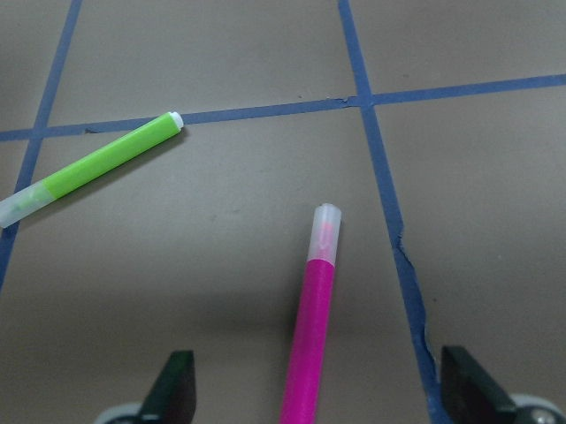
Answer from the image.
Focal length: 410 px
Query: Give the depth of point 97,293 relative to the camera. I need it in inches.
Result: It's about 9.3in away.
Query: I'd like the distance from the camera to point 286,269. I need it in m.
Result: 0.234m from the camera.
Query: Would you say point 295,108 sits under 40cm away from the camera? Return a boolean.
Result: True
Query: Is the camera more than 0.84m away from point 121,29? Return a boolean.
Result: False
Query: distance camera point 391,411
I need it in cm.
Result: I'd say 19.4cm.
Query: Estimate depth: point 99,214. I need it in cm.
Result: Close to 26.1cm.
